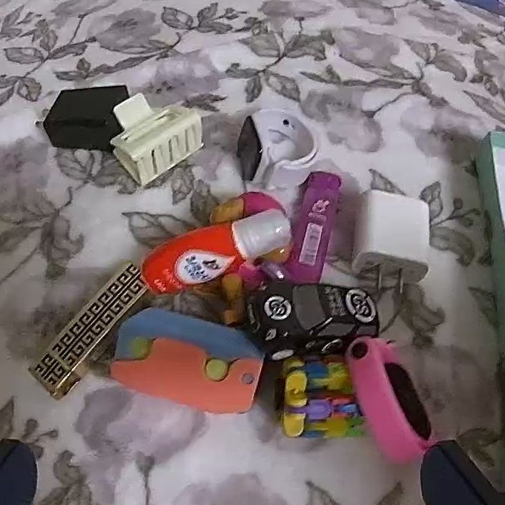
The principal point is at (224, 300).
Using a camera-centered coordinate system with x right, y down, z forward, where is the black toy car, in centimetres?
(3.7, 0.2, 20.0)
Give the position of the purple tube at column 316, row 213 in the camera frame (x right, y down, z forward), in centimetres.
(5.2, -5.7, 25.5)
